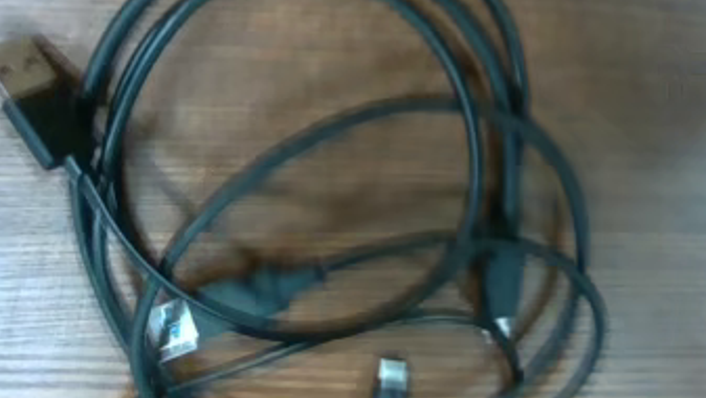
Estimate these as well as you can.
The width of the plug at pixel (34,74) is 1.6 cm.
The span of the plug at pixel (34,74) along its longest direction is 3.0 cm.
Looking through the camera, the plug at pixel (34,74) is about 15.4 cm away.
